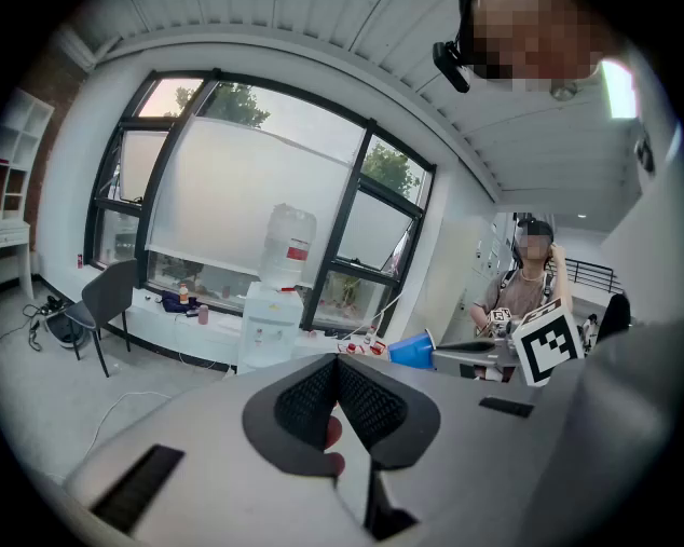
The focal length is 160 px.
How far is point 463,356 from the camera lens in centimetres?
16.6

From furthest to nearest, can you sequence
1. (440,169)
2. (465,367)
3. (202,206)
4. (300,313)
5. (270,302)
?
(440,169) > (202,206) > (300,313) > (270,302) > (465,367)

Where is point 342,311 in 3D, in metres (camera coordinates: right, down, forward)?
(0.006, 0.419, 1.774)

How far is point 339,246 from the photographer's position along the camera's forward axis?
58.12 inches

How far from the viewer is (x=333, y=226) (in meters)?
1.376

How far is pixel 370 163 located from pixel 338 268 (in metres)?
1.137

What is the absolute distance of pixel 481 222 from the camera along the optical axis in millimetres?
1109

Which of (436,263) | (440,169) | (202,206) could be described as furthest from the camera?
(440,169)

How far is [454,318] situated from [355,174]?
153.5 cm

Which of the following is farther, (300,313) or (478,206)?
(478,206)

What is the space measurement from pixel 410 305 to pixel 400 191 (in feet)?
4.177

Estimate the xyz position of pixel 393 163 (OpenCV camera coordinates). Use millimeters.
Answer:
(572, -1228, 1571)

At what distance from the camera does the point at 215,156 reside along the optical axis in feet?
3.178

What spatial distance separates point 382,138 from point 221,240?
187.3 cm

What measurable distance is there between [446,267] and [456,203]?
808 mm

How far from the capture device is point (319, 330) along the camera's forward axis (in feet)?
5.147

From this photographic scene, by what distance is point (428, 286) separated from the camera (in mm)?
1466

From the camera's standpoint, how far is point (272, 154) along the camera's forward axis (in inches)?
44.79

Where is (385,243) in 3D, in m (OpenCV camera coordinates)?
(0.488, -0.338, 1.769)

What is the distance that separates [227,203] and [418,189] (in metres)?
2.031

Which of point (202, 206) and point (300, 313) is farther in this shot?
point (202, 206)

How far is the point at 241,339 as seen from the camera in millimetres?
735

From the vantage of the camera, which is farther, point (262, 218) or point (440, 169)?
point (440, 169)
